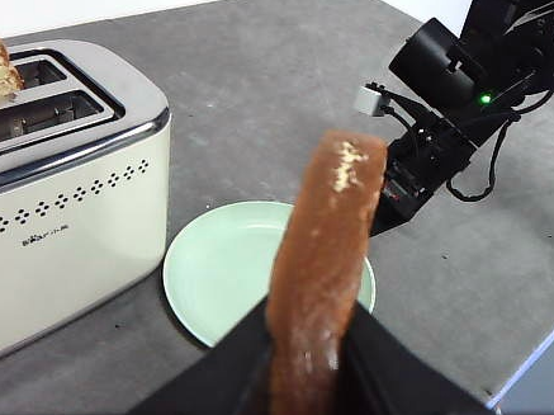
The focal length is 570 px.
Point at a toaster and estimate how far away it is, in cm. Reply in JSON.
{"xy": [32, 201], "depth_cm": 37.5}
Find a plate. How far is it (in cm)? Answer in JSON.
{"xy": [217, 264], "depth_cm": 56.2}
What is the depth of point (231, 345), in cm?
10.0
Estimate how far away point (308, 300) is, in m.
0.10
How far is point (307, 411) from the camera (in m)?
0.10
